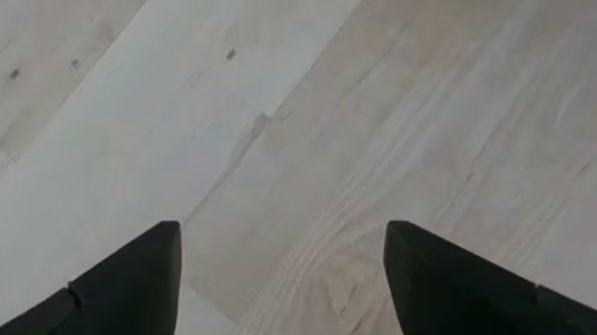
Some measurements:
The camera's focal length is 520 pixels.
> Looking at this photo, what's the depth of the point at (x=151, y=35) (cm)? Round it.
27 centimetres
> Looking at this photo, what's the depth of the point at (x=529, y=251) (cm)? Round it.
26 centimetres
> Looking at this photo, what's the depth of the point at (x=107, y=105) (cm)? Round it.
26 centimetres
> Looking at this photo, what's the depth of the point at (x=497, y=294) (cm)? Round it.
8 centimetres
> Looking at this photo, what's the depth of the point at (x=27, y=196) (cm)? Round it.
25 centimetres
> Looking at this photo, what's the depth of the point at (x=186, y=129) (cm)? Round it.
26 centimetres
